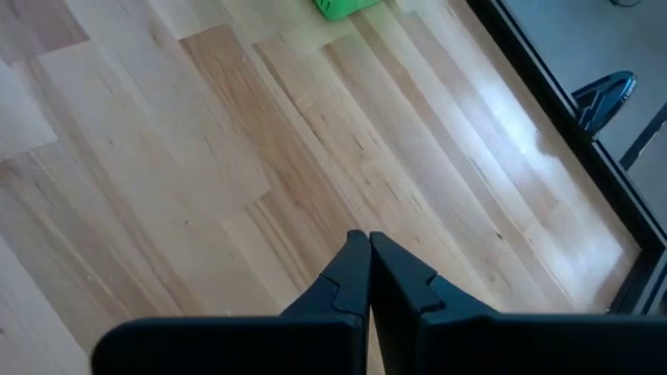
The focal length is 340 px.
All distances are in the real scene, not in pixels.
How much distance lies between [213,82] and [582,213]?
34.9 cm

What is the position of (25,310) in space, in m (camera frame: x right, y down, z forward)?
(-0.152, 0.060, 0.162)

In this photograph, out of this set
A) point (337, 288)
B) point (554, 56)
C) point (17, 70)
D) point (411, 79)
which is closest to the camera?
point (337, 288)

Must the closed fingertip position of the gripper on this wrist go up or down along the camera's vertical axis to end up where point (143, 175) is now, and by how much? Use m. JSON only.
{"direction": "up", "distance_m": 0.025}

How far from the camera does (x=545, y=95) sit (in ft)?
1.115

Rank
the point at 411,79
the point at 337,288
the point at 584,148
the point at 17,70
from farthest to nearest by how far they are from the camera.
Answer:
the point at 584,148
the point at 411,79
the point at 17,70
the point at 337,288

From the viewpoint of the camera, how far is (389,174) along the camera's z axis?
258 mm

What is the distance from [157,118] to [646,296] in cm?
42.3

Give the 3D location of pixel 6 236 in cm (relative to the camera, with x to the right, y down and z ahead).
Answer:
(-16.5, 2.5, 16.7)

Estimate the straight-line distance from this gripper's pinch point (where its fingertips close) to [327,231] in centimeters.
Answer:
12.1

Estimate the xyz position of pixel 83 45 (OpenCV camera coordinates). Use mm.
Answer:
(-154, -86, 202)

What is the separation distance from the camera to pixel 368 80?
0.894ft

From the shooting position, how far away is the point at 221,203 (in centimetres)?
20.8

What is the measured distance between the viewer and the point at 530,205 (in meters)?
0.303

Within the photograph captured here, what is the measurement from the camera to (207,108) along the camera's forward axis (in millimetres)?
220

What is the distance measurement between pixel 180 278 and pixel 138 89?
0.389 ft

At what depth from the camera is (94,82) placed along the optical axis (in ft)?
0.652

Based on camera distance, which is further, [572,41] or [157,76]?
[572,41]

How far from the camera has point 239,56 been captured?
0.778 ft

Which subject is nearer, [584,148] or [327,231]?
[327,231]

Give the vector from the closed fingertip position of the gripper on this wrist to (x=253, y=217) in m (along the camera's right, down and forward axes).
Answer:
(-0.065, 0.000, 0.104)

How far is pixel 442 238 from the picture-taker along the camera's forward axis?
10.25 inches

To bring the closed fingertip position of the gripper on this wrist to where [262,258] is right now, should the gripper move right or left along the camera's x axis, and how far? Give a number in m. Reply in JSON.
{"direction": "left", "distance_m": 0.058}

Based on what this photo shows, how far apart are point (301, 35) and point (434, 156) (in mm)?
142

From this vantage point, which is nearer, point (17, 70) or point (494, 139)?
point (17, 70)

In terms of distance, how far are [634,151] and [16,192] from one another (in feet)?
8.405

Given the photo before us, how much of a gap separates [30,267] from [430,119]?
10.94 inches
